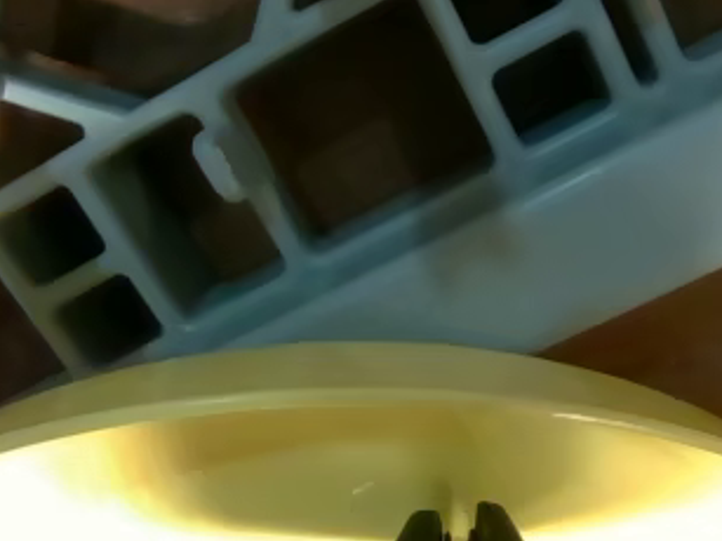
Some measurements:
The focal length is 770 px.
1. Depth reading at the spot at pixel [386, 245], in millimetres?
Approx. 94 mm.
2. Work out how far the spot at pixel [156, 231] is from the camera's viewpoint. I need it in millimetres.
Approx. 114 mm.
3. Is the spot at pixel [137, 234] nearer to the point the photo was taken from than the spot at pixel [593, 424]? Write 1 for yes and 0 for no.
0
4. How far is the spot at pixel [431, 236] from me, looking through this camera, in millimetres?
Approx. 89 mm.
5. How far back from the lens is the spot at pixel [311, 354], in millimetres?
Approx. 87 mm.
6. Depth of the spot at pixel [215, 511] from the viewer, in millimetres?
Approx. 100 mm.
